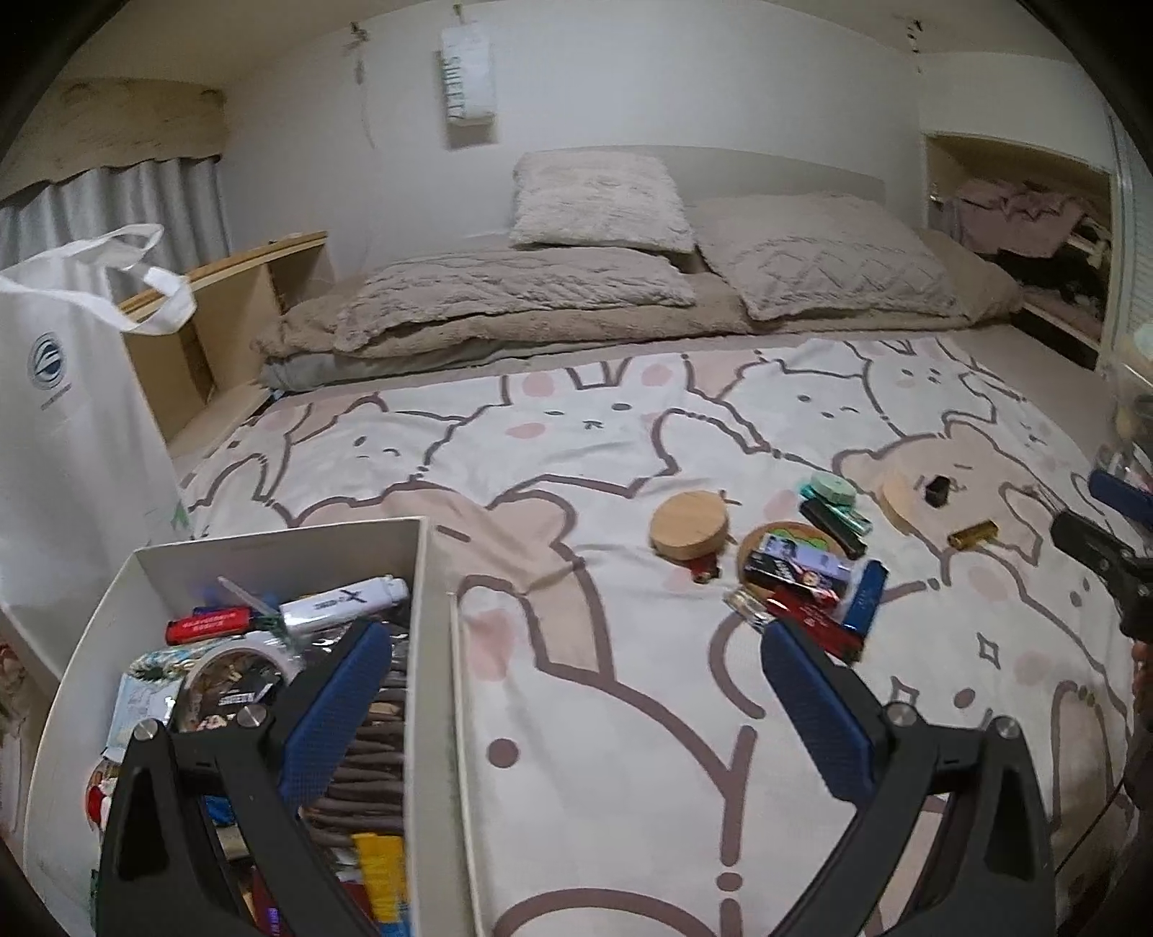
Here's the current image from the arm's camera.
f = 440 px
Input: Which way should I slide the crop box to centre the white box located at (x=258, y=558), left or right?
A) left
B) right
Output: A) left
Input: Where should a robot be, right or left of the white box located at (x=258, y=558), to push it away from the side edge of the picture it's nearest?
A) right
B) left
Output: B) left
